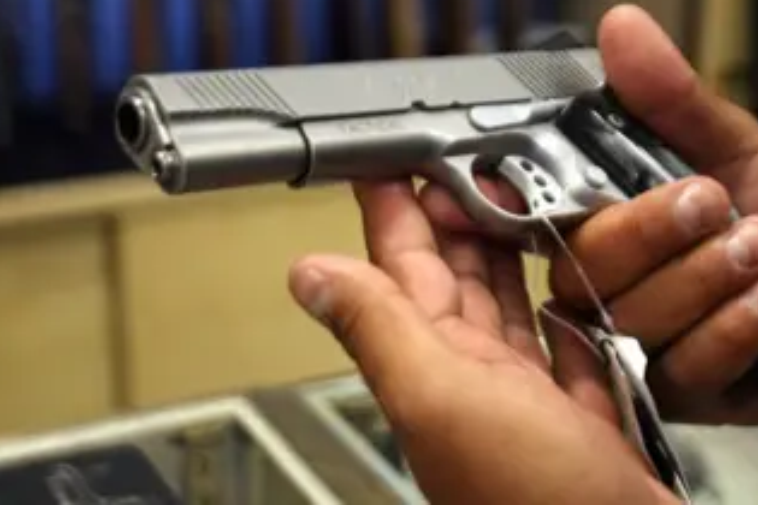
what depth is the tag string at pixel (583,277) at About 69.3 centimetres
